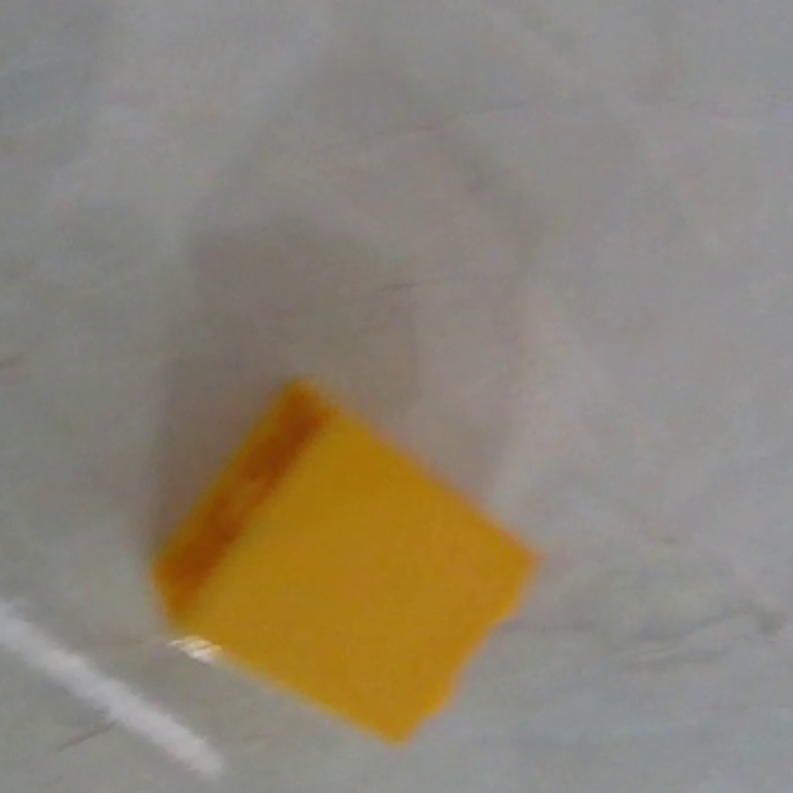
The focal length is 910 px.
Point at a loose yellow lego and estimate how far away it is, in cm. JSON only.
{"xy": [343, 562], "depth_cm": 10.6}
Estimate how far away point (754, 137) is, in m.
0.135
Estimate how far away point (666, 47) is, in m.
0.125
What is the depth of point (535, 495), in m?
0.135
